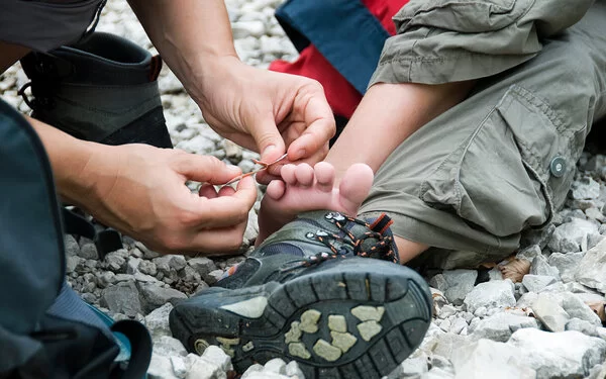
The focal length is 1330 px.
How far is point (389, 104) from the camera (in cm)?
126.0
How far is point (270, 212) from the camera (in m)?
1.160
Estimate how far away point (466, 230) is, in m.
1.177
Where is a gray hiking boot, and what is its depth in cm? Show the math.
Pixel: (99, 91)
Edges: (22, 65), (162, 111)
Apparent span = √((162 − 22)² + (111 − 65)²) = 147 px
True span ≈ 14.1 cm
Depth = focal length × true span / apparent span = 1330 × 14.1 / 147 = 127.6 cm
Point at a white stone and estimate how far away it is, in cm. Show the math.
Pixel: (491, 295)
Edges: (464, 302), (513, 290)
Apparent span = √((513 − 464)² + (302 − 290)²) = 50 px
True span ≈ 4.4 cm
Depth = focal length × true span / apparent span = 1330 × 4.4 / 50 = 117.0 cm
